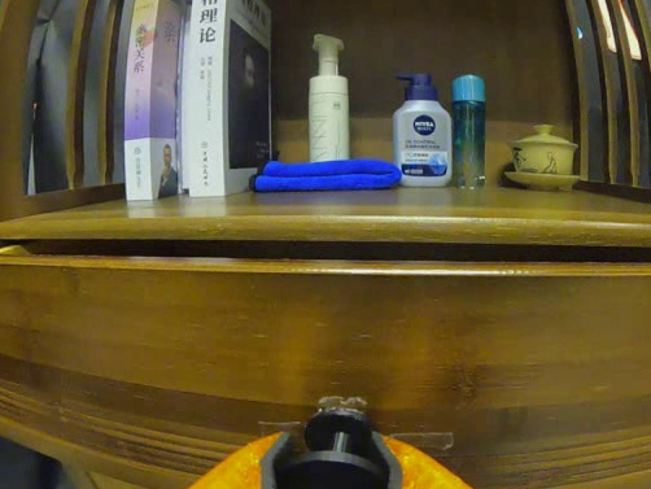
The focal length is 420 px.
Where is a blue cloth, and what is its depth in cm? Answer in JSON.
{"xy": [362, 173], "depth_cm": 37.6}
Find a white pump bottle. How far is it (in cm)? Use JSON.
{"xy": [327, 88], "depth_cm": 39.9}
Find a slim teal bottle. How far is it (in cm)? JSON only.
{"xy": [466, 84], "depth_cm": 38.7}
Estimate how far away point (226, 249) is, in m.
0.22
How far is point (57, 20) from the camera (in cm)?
60.1
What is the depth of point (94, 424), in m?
0.18
